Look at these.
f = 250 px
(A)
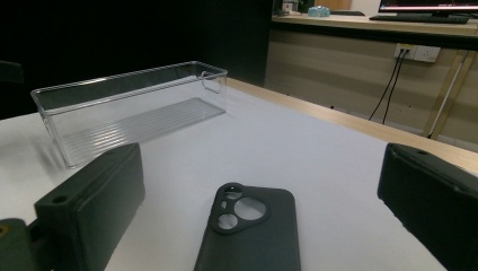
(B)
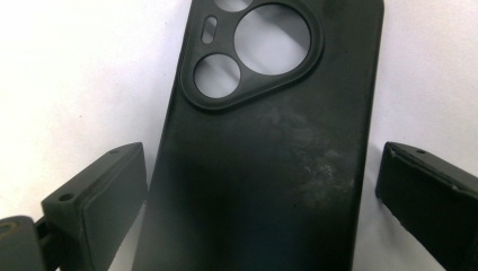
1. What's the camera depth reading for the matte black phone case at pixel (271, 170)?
Around 84mm.
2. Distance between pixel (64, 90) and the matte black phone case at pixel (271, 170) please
It's about 99mm.
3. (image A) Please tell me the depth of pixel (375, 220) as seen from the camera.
It's roughly 225mm from the lens.
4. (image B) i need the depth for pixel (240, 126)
Its depth is about 92mm.
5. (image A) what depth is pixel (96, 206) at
Close to 62mm.
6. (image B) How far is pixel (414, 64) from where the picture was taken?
Roughly 102mm.
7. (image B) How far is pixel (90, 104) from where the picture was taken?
The depth is 108mm.
